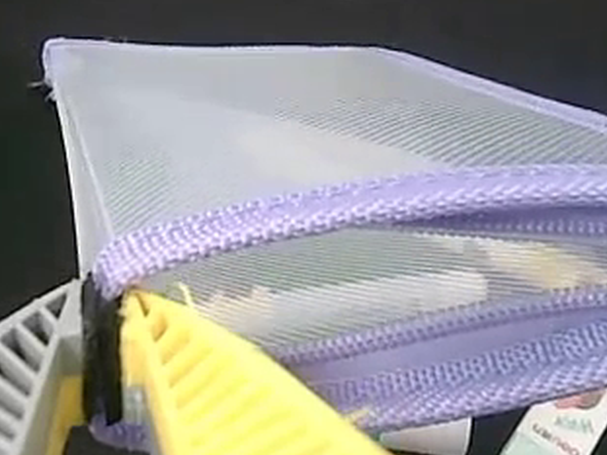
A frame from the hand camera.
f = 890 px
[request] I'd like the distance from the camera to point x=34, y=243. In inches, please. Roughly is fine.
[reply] About 12 inches
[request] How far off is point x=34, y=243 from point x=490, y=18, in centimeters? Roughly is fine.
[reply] About 21 centimeters
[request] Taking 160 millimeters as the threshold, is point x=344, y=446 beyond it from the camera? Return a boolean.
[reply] False
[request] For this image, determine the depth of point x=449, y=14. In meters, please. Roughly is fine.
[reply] About 0.38 meters
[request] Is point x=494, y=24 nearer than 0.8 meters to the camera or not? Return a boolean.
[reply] True
